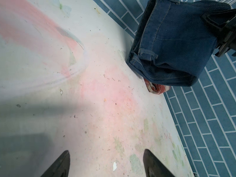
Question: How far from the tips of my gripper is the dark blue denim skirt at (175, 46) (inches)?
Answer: 13.7 in

